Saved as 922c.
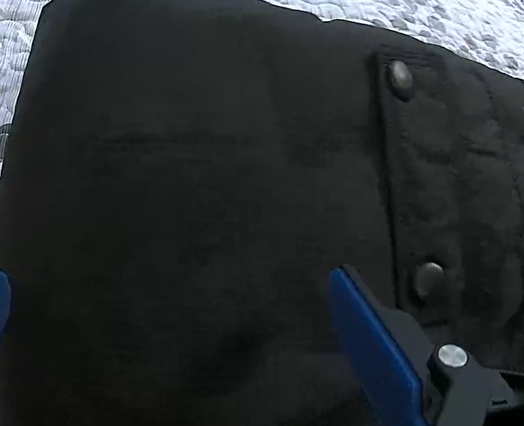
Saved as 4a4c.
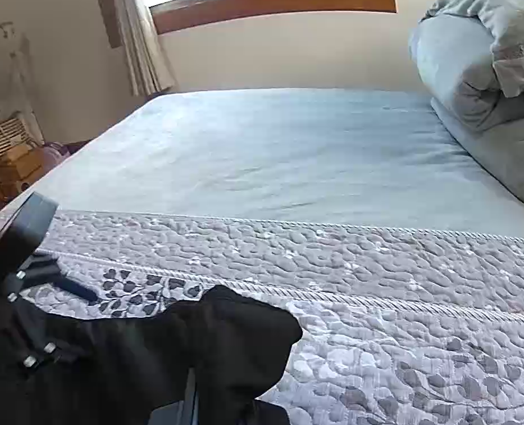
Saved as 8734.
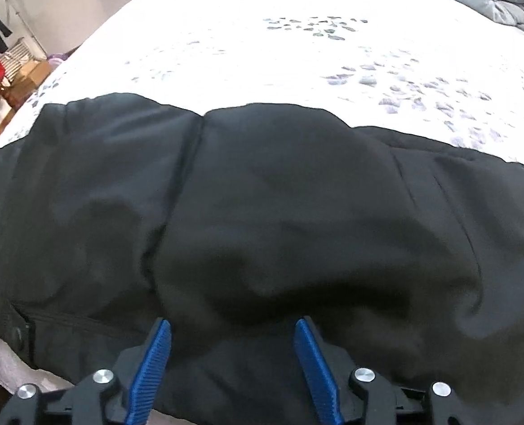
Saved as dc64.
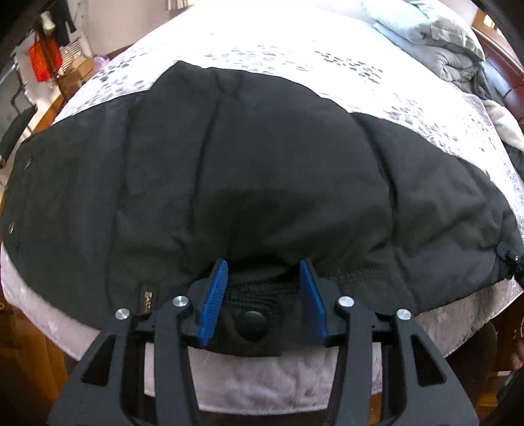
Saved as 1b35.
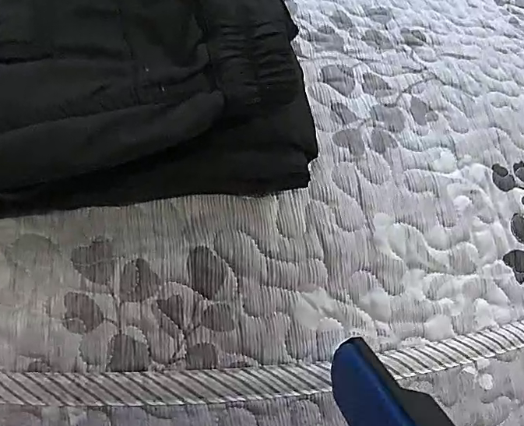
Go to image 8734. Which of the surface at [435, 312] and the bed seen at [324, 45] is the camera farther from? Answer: The farther one is the bed seen at [324, 45].
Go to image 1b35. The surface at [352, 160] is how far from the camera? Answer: 28.0 centimetres.
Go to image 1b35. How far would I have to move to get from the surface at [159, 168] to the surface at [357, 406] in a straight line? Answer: 15.4 centimetres
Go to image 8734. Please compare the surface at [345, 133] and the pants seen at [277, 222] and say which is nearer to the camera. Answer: The nearer one is the pants seen at [277, 222].
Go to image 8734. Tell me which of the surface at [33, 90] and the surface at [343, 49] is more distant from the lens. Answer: I think the surface at [33, 90].
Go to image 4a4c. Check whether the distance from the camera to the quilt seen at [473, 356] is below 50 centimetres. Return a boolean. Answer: true
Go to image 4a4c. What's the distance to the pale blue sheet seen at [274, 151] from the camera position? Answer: That's 79.7 centimetres.
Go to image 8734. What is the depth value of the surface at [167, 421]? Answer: Looks like 13.2 centimetres.
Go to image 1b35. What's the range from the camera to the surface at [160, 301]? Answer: It's about 22.7 centimetres away.
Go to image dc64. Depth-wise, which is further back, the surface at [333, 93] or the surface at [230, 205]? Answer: The surface at [333, 93] is the farther one.
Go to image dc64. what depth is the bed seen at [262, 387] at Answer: The depth is 11.0 centimetres.
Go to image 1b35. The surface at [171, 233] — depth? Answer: 24.0 centimetres from the camera.
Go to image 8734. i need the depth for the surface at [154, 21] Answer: It's roughly 56.4 centimetres from the lens.
